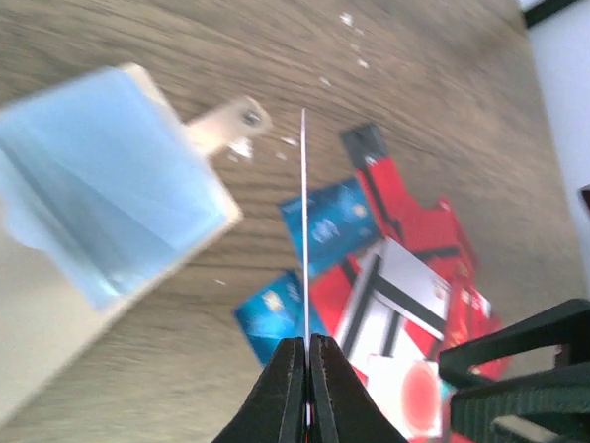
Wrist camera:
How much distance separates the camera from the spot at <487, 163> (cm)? about 46.9 cm
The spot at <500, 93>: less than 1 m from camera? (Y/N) Y
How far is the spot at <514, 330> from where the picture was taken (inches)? about 6.8 in
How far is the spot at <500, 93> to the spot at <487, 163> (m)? about 0.155 m
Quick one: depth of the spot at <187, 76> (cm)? about 23.9 cm
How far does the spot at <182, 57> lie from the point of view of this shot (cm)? about 24.0 cm
